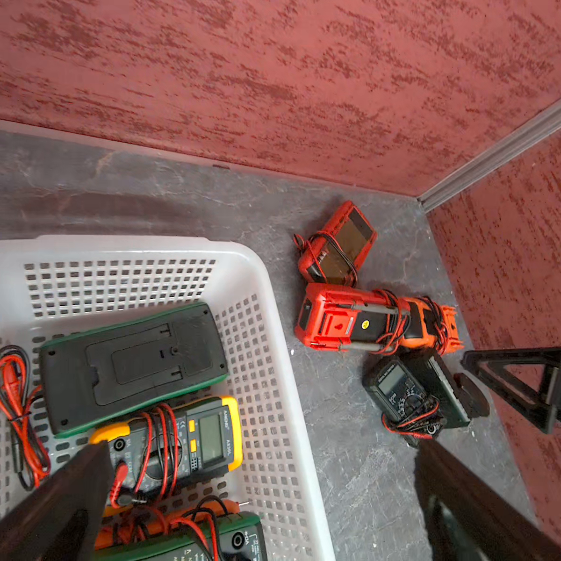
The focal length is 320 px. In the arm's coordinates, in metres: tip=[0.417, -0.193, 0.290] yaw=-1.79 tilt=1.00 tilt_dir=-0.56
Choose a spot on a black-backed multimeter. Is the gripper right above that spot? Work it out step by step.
Black-backed multimeter: at (130, 360)
Spot straight below the gripper: (141, 446)
Gap right in the image ≈ -0.020 m
Gap up in the image ≈ 0.069 m
Image right, in the arm's axes = (cos(yaw), sin(yaw)) = (cos(-1.79), sin(-1.79)) = (-0.217, -0.976)
Image up, in the arm's axes = (-sin(yaw), cos(yaw)) = (0.976, -0.217)
Move = gap right × image right + gap up × image up = -0.020 × (-0.217, -0.976) + 0.069 × (0.976, -0.217) = (0.072, 0.005) m
New position = tip + move = (0.417, -0.193) + (0.072, 0.005) = (0.489, -0.188) m
Distance to move = √(0.072² + 0.005²) = 0.072 m
Lined up (within 0.02 m)? 0.072 ≥ 0.02, so no
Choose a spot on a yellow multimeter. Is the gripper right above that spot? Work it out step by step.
Yellow multimeter: at (204, 436)
Spot straight below the gripper: (141, 446)
Gap right in the image ≈ 0.059 m
Gap up in the image ≈ 0.008 m
Image right, in the arm's axes = (cos(yaw), sin(yaw)) = (cos(-1.79), sin(-1.79)) = (-0.217, -0.976)
Image up, in the arm's axes = (-sin(yaw), cos(yaw)) = (0.976, -0.217)
Move = gap right × image right + gap up × image up = 0.059 × (-0.217, -0.976) + 0.008 × (0.976, -0.217) = (-0.005, -0.059) m
New position = tip + move = (0.417, -0.193) + (-0.005, -0.059) = (0.412, -0.252) m
Distance to move = √((-0.005)² + (-0.059)²) = 0.059 m
Lined up (within 0.02 m)? 0.059 ≥ 0.02, so no
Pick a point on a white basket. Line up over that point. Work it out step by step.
White basket: at (106, 243)
Spot straight below the gripper: (141, 446)
Gap right in the image ≈ -0.060 m
Gap up in the image ≈ 0.144 m
Image right, in the arm's axes = (cos(yaw), sin(yaw)) = (cos(-1.79), sin(-1.79)) = (-0.217, -0.976)
Image up, in the arm's axes = (-sin(yaw), cos(yaw)) = (0.976, -0.217)
Move = gap right × image right + gap up × image up = -0.060 × (-0.217, -0.976) + 0.144 × (0.976, -0.217) = (0.154, 0.027) m
New position = tip + move = (0.417, -0.193) + (0.154, 0.027) = (0.571, -0.166) m
Distance to move = √(0.154² + 0.027²) = 0.156 m
Lined up before the move (within 0.02 m)? 0.156 ≥ 0.02, so no
